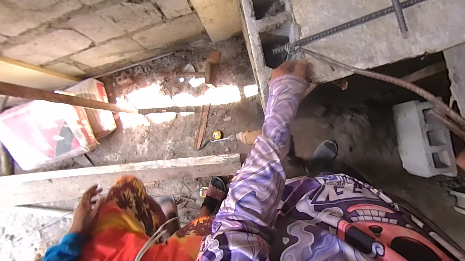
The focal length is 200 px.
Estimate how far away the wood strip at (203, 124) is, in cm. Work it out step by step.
Edge pixels: (207, 103), (197, 150)
Real size ≈ 32.2 cm
Apparent size = sqrt((207 - 197)^2 + (150 - 103)^2) = 48 px
Depth = focal length * real size / apparent size = 200 * 32.2 / 48 = 134.2 cm
